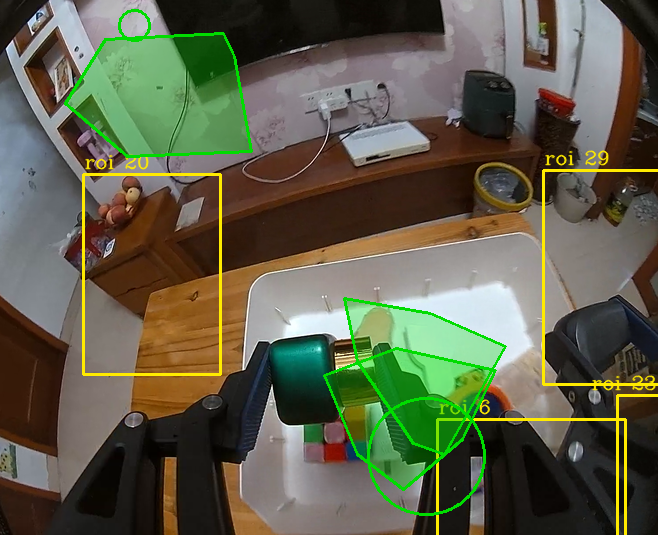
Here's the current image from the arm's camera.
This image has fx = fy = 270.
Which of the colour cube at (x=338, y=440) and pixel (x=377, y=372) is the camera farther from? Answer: colour cube at (x=338, y=440)
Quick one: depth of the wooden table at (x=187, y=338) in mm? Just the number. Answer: 346
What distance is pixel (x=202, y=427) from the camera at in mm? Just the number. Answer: 57
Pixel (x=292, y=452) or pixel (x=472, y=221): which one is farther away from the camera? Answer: pixel (x=472, y=221)
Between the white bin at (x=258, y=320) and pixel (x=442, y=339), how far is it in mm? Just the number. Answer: 190
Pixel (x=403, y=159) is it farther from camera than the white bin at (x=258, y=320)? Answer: yes
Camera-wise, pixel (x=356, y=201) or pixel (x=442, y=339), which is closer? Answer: pixel (x=442, y=339)
